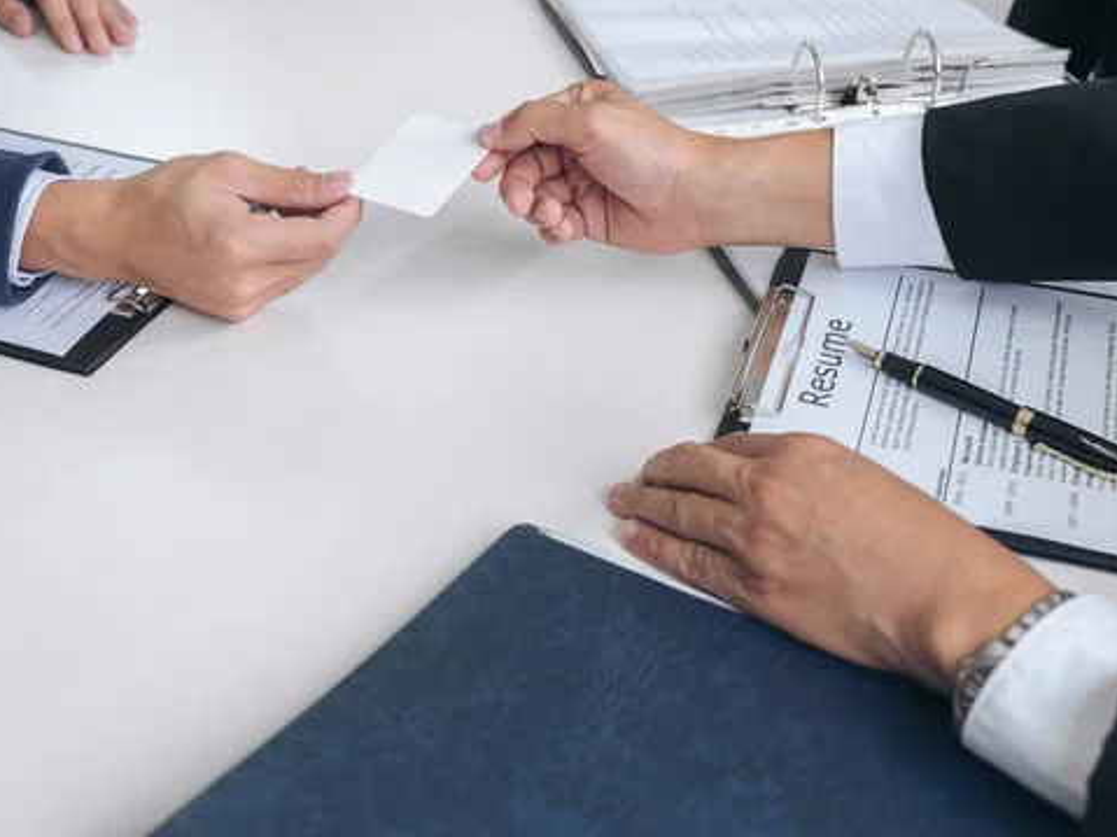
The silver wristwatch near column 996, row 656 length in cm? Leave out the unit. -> 7.1
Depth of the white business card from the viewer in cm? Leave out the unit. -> 108.4
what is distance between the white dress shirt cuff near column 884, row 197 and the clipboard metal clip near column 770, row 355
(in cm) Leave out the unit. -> 12.4
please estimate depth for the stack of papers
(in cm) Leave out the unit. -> 133.1
